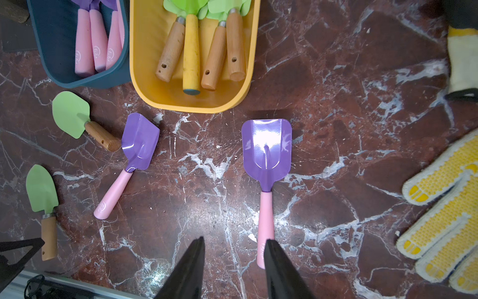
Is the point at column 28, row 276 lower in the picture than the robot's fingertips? Yes.
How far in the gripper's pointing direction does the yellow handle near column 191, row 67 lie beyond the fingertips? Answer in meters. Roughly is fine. 0.20 meters.
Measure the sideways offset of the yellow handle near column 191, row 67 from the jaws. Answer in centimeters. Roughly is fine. Left by 6 centimeters.
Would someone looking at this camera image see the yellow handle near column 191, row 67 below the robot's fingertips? No.
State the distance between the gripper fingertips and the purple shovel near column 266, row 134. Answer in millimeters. 165 millimeters.
